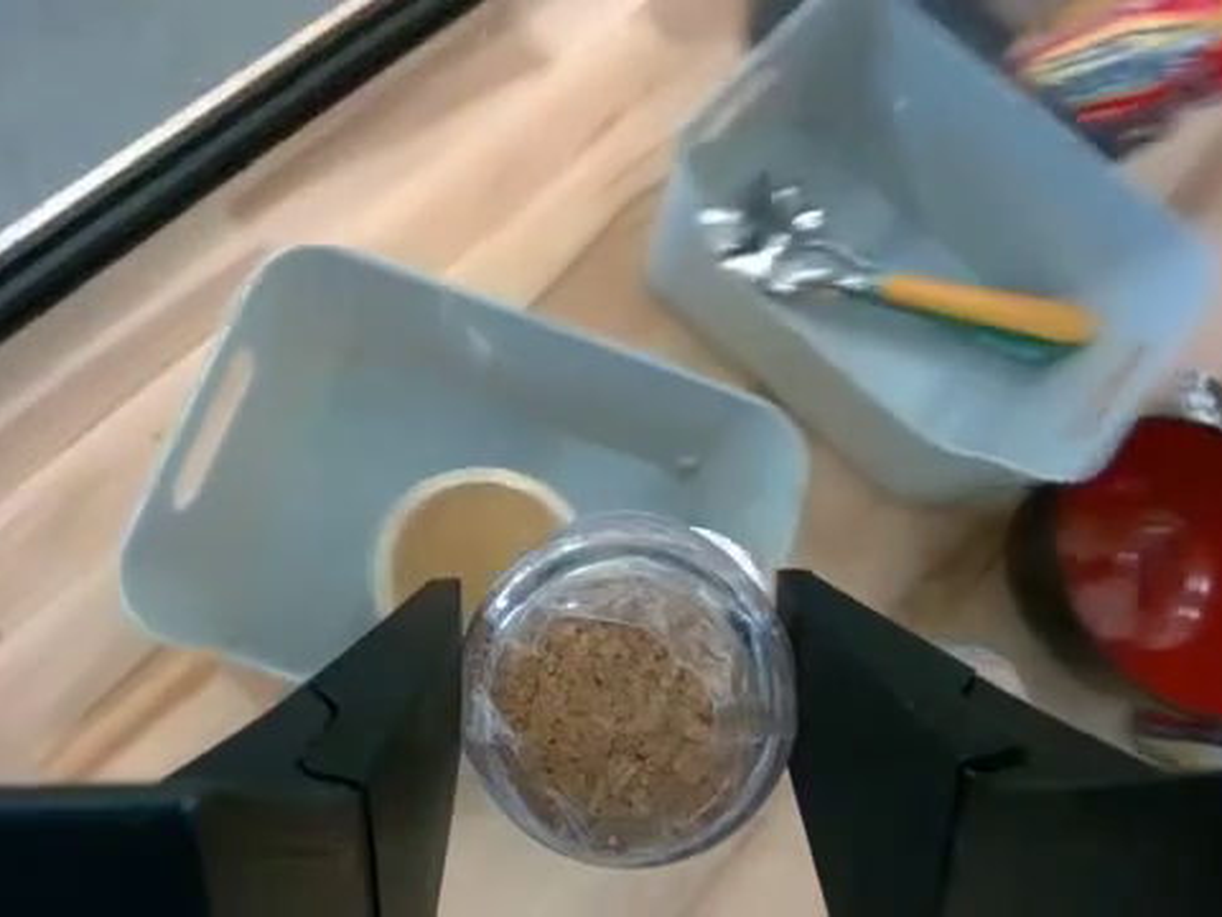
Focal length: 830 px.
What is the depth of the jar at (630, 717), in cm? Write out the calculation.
Real size ≈ 3.8 cm
Edges: (630, 513), (630, 864)
Apparent size = 864 - 513 = 351 px
Depth = focal length · real size / apparent size = 830 · 3.8 / 351 = 9.0 cm
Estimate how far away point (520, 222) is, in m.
0.376
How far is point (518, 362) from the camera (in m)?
0.307
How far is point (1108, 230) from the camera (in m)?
0.343
